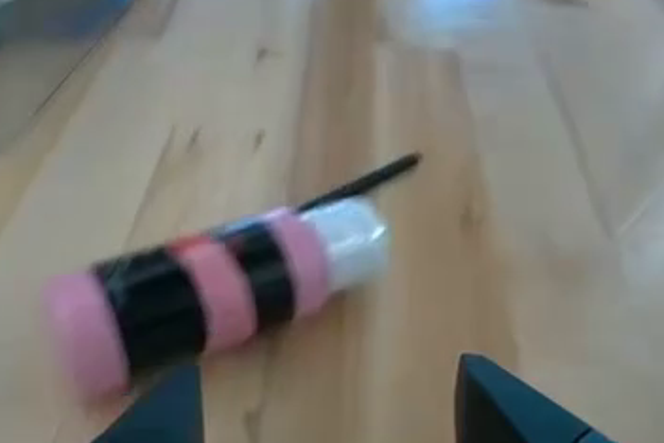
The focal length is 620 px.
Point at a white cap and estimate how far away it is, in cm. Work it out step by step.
Location: (345, 222)
Opposite edges: (336, 202), (366, 279)
Size in pixels = √((366 - 336)² + (279 - 202)²) = 83 px
Physical size ≈ 2.6 cm
Depth = focal length · physical size / size in pixels = 620 · 2.6 / 83 = 19.4 cm
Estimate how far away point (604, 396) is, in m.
0.18
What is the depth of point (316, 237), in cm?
18.1
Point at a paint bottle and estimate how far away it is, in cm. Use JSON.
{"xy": [173, 301], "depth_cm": 16.1}
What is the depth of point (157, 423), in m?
0.08
